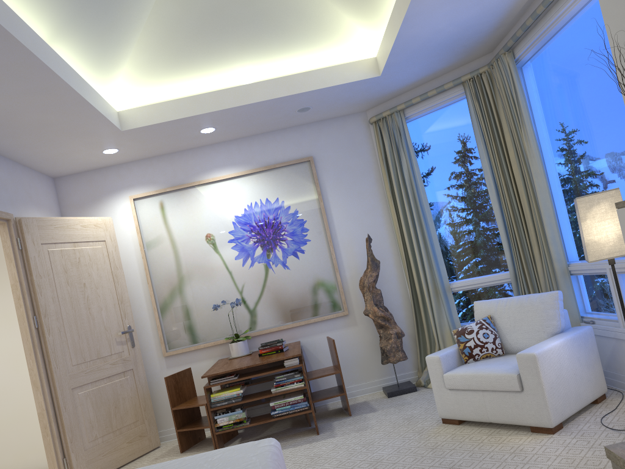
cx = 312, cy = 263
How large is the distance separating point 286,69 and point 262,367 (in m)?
2.30

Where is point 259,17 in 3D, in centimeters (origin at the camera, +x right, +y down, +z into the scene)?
(-37, -172, 379)

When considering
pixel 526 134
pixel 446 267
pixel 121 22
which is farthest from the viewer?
pixel 446 267

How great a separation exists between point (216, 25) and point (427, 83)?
5.90 ft

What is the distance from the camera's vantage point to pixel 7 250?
387cm

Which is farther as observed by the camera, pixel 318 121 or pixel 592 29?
pixel 318 121

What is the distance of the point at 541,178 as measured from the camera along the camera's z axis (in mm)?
3764

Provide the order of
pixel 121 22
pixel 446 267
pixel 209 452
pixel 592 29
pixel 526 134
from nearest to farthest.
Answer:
pixel 209 452
pixel 592 29
pixel 121 22
pixel 526 134
pixel 446 267

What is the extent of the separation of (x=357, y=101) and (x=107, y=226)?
7.83 ft

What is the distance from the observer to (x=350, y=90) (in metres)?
4.28

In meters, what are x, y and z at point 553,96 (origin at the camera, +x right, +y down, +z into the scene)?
(1.60, -1.11, 3.59)

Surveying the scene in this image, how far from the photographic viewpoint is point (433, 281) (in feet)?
15.2

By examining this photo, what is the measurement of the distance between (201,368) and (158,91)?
2.35m

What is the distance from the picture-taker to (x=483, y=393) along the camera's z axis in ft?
10.6

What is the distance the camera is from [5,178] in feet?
13.0

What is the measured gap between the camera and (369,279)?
4644 mm

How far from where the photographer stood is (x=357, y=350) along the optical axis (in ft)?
15.9

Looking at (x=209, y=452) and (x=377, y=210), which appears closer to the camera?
(x=209, y=452)

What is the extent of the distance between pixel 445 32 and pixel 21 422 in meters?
4.64

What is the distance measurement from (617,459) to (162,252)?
12.5 feet

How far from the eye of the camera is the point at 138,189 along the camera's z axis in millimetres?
4848

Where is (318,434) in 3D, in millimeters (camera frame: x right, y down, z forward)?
(42, 1236, 3911)

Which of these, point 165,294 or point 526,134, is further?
point 165,294
